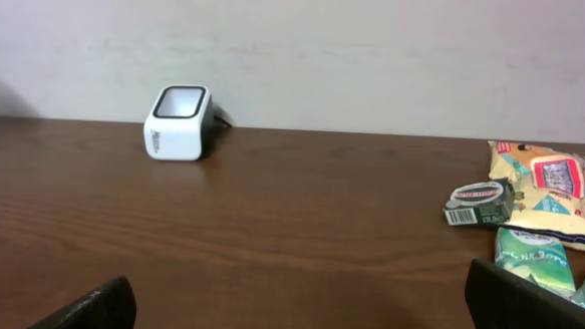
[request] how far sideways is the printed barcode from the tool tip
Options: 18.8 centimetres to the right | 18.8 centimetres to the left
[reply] 18.8 centimetres to the right
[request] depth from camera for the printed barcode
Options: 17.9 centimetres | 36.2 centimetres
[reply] 36.2 centimetres
